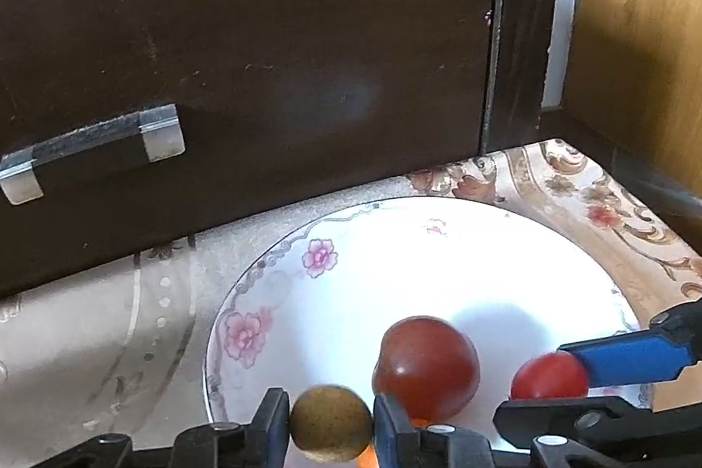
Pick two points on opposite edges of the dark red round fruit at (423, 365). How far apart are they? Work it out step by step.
Actual span ~ 4.2 cm
Opposite edges: (382, 337), (470, 398)
Span in the image = sqrt((470 - 382)**2 + (398 - 337)**2) = 107 px
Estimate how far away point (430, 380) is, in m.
0.18
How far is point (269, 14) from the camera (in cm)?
22.1
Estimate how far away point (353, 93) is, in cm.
26.4
